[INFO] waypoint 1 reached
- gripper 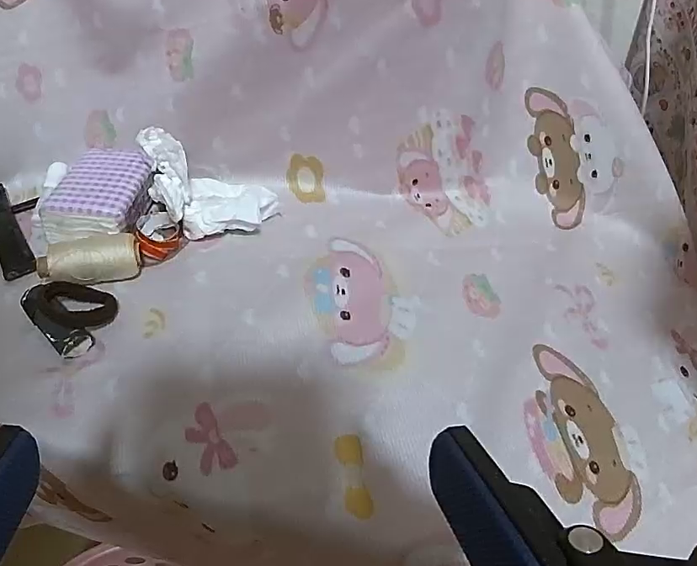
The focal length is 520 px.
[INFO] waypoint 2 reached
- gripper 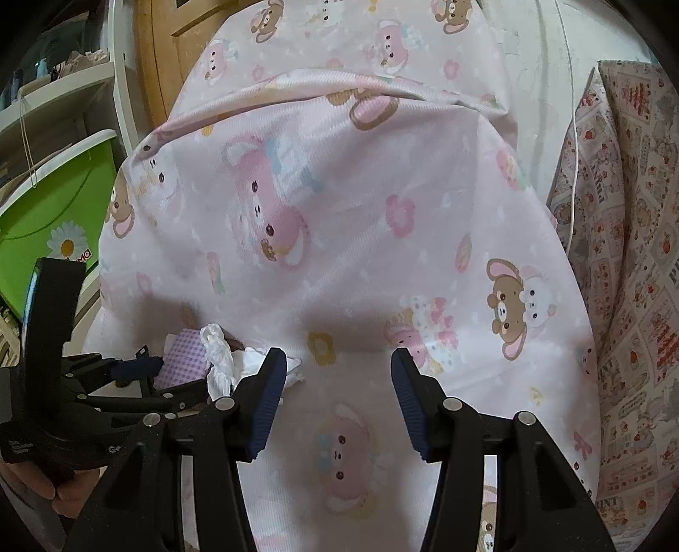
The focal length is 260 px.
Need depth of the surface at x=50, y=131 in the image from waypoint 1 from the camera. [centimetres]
The camera is 29.8 cm from the surface at x=50, y=131 in the image from waypoint 1.
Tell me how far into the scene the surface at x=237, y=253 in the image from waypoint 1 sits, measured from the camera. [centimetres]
Estimated at 27.7 cm.
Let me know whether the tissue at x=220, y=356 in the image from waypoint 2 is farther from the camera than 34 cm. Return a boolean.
False
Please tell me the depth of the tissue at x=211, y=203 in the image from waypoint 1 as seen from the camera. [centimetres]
Depth: 28.6 cm.
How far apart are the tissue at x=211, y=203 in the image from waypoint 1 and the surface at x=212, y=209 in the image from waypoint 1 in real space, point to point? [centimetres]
~1.1 cm
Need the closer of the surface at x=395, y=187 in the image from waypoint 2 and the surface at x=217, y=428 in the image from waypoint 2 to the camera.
The surface at x=217, y=428 in the image from waypoint 2, by the look of it.
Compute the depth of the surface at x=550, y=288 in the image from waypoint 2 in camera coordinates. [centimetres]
About 17.2 cm from the camera.
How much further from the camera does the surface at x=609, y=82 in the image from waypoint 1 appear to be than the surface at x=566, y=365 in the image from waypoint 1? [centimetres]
5.7 cm, approximately.
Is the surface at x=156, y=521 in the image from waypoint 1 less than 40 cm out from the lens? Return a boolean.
True
